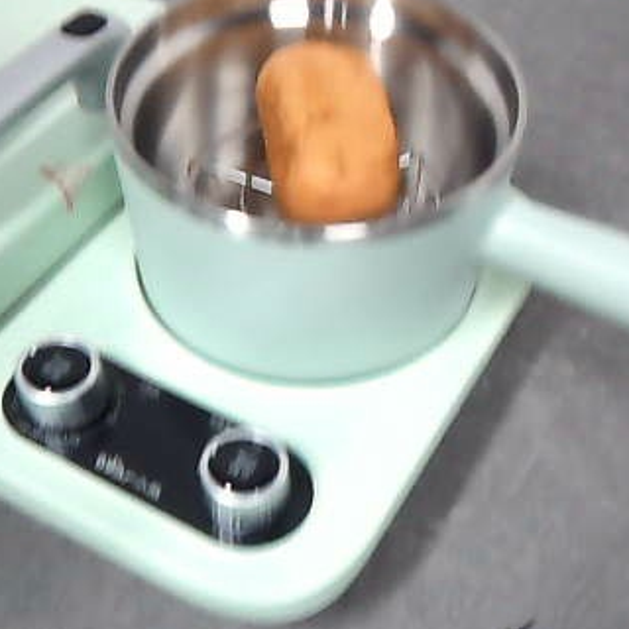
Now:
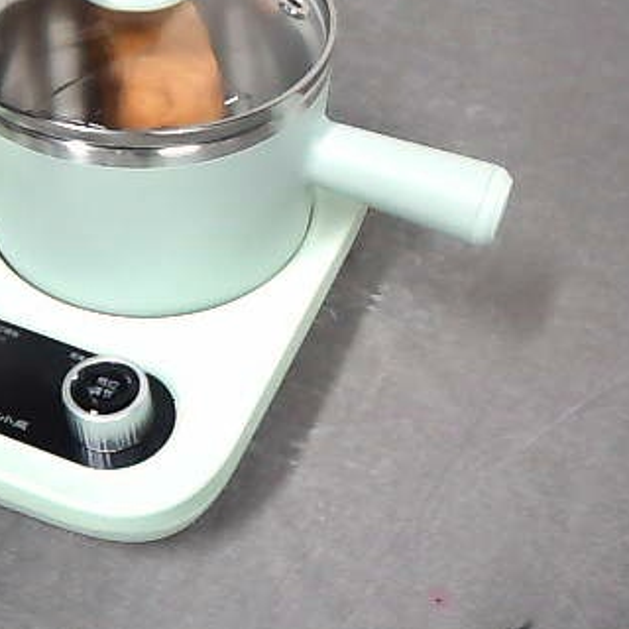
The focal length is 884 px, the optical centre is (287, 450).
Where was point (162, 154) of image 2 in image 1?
[329, 237]
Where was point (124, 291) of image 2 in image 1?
[271, 357]
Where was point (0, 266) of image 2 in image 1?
[148, 315]
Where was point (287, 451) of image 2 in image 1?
[424, 531]
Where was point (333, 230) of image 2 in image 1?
[497, 304]
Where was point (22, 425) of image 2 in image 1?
[155, 490]
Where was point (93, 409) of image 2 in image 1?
[228, 483]
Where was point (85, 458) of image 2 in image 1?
[215, 534]
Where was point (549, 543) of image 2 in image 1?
out of view
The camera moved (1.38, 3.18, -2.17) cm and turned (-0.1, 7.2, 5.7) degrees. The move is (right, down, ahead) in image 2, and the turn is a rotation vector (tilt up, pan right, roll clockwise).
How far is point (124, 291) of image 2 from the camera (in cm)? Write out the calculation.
In image 1: (271, 357)
Lens distortion: small
Corrected for the turn = (271, 357) rotated by (0.1, -7.2, -5.7) degrees = (150, 362)
Disparity in y = 362 - 291 = 71 px
Pixels from centre = 362 - 450 = -88 px
Depth = (focal length * move down - pixels from centre * move ahead) / disparity = (884 * 3.18 - (-88) * (-2.17)) / 71 = (2811.12 - 190.96) / 71 = 2620.16 / 71 = 36.9 cm
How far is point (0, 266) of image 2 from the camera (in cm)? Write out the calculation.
In image 1: (148, 315)
Lens distortion: small
Corrected for the turn = (148, 315) rotated by (0.1, -7.2, -5.7) degrees = (18, 330)
Disparity in y = 330 - 266 = 64 px
Pixels from centre = 330 - 450 = -120 px
Depth = (focal length * move down - pixels from centre * move ahead) / disparity = (884 * 3.18 - (-120) * (-2.17)) / 64 = (2811.12 - 260.4) / 64 = 2550.72 / 64 = 39.9 cm
